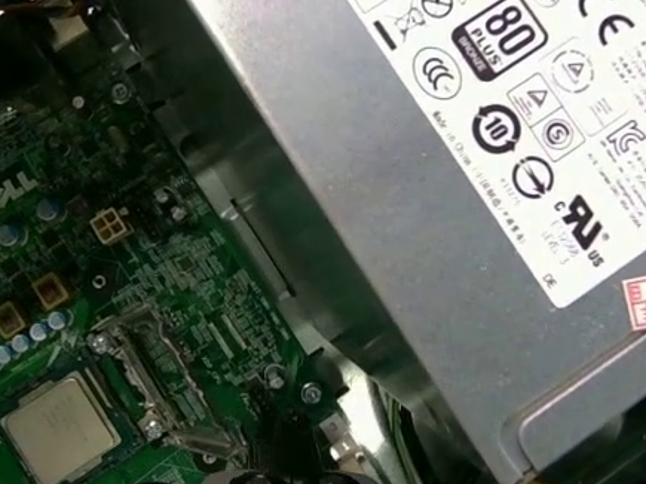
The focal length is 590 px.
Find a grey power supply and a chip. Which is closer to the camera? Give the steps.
Grey power supply: at (441, 97), depth: about 8.0 cm
Chip: at (58, 428), depth: about 20.6 cm
Compare the depths: 8.0 < 20.6
Closer to the camera: grey power supply
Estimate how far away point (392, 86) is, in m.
0.080
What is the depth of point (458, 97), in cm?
8.1
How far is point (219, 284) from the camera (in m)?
0.218
